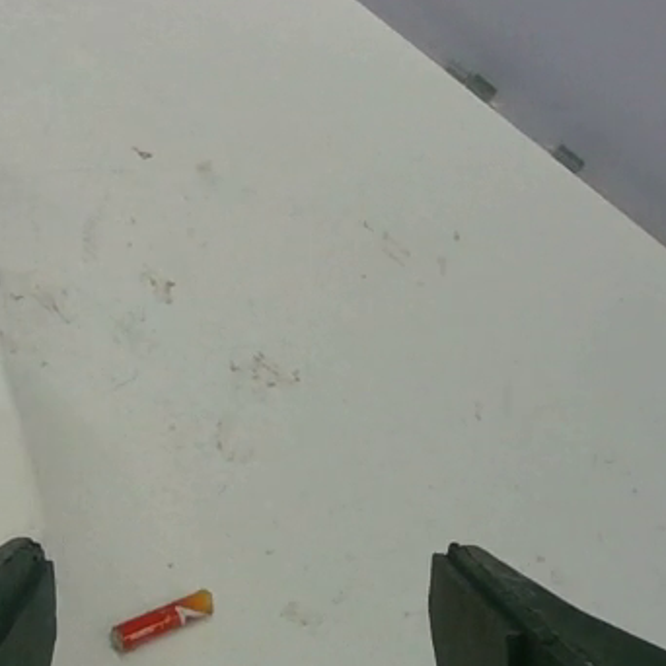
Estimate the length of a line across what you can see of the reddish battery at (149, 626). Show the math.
True size: about 4.3 cm
Opposite edges: (114, 642), (210, 599)
Apparent size = sqrt((210 - 114)^2 + (642 - 599)^2) = 105 px
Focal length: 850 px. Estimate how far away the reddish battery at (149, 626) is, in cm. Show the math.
Depth = focal length * true size / apparent size = 850 * 4.3 / 105 = 34.8 cm
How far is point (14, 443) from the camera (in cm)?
18.8
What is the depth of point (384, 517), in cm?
41.3
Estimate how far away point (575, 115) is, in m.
0.66
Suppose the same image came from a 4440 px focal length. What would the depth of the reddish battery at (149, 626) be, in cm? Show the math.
Depth = focal length * true size / apparent size = 4440 * 4.3 / 105 = 181.8 cm
